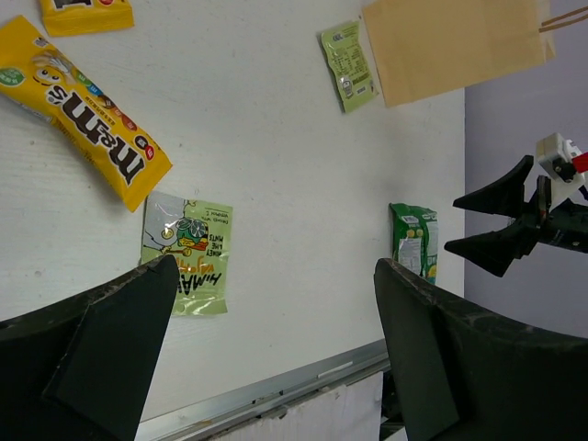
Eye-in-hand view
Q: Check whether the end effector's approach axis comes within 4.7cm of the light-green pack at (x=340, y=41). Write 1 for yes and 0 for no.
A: 0
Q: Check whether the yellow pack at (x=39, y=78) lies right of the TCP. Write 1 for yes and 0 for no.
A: 0
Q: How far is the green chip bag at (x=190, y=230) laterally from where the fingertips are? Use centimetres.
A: 8.5cm left.
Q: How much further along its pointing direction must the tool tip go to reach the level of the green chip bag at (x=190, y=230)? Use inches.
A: 4.9in.
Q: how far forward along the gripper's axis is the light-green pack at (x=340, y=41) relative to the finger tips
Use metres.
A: 0.410m.
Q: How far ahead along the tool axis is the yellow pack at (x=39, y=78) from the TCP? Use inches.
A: 5.6in.
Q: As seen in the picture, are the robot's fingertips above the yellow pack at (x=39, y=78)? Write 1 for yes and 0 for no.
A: 0.
